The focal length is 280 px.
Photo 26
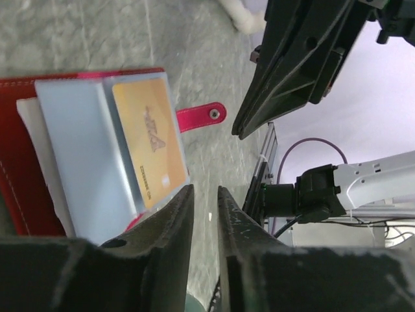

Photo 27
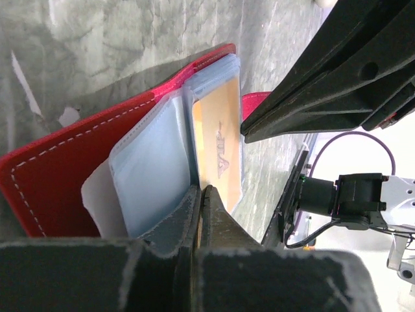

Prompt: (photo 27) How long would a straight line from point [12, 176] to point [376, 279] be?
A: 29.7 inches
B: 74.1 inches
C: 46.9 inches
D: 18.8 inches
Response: C

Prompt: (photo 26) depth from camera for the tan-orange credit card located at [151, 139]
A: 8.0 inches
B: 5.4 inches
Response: A

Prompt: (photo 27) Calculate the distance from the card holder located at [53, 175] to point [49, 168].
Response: 0.1 inches

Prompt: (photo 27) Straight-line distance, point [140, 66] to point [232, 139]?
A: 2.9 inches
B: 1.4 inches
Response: A

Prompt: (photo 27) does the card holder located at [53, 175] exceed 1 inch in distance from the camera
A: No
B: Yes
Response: B

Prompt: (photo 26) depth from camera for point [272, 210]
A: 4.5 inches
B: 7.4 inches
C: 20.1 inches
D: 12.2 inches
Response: C

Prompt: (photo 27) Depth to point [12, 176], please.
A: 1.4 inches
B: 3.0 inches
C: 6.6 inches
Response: B

